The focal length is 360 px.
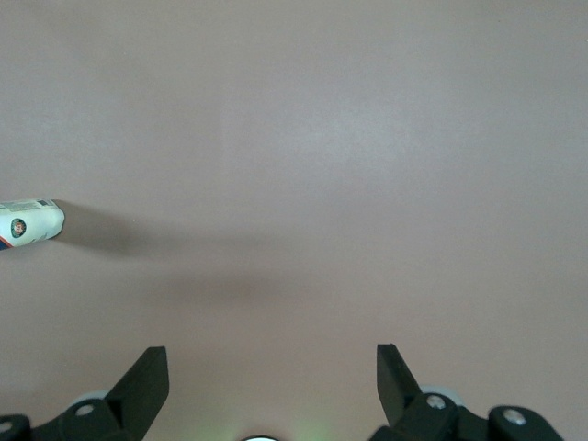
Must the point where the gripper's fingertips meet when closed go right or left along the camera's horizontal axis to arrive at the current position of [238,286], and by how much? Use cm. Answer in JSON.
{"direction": "left", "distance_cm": 9.6}

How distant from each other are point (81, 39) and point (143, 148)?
8.16 inches

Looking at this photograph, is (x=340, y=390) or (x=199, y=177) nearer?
(x=199, y=177)

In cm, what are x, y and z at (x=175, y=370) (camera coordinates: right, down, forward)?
(-23.3, 28.6, 67.9)

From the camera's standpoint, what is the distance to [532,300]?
66.4cm

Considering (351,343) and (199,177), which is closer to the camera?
(199,177)

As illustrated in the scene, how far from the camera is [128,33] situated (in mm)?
600

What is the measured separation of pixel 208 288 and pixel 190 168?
220mm

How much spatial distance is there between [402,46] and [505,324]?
545mm

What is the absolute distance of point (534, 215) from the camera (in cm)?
64.2

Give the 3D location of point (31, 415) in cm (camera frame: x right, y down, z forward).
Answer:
(-51.6, 37.8, 68.9)

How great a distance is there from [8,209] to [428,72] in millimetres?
702

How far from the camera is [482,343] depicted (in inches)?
26.55

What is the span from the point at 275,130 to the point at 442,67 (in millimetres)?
309

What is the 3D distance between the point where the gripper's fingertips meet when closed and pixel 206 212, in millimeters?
505

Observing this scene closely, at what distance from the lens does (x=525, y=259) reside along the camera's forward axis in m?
0.653

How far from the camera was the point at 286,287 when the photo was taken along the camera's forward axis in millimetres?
658

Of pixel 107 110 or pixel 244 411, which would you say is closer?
pixel 107 110

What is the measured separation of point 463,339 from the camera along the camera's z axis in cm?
67.3

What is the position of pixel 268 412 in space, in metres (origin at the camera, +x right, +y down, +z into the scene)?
(-0.054, 0.374, 0.692)

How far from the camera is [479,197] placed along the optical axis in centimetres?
63.8

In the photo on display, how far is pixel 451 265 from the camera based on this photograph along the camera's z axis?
2.146ft

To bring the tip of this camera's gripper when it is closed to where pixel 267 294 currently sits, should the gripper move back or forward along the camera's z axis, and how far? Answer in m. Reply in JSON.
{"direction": "forward", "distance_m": 0.496}

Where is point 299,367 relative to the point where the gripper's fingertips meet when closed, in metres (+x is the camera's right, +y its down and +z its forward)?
(0.018, 0.218, 0.515)

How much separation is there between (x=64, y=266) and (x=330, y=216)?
0.498 meters
